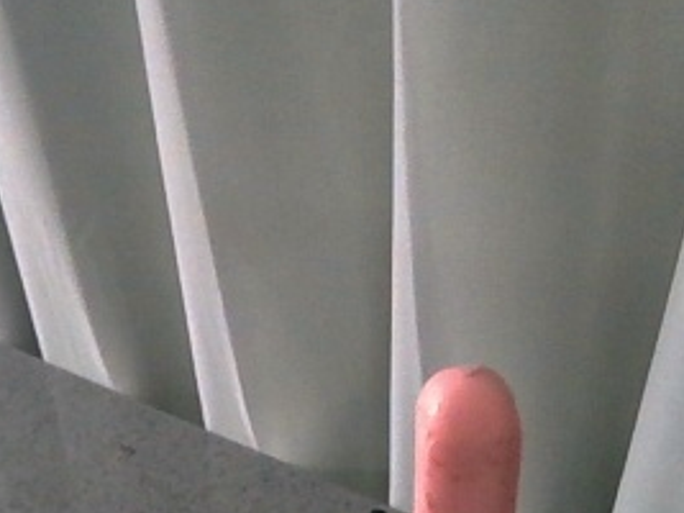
Prompt: dist the surface at <347, 280> to the surface at <423, 247>?
Response: The distance is about 9.7 centimeters.

Prompt: Estimate the camera's range to the surface at <347, 280>.
Response: Its depth is about 53.7 centimeters.

Prompt: What's the depth of the surface at <37, 288> in this frame?
Response: 66.8 centimeters, roughly.

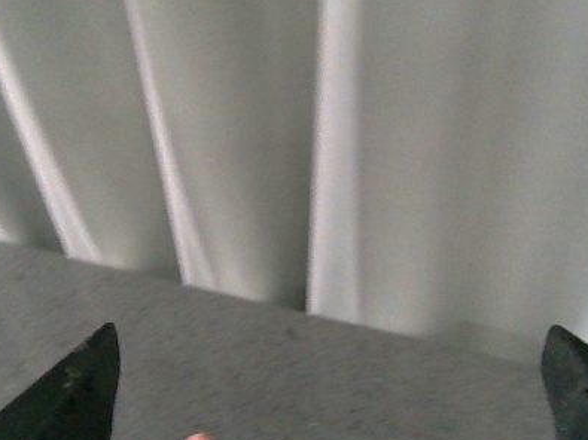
Prompt: dist the surface at <32, 64> to the surface at <435, 137>?
Response: The distance is about 30.3 centimeters.

Prompt: Estimate the camera's range to the surface at <76, 199>.
Response: Its depth is about 52.0 centimeters.

Prompt: What's the depth of the surface at <107, 341> in this frame?
Response: 9.4 centimeters, roughly.

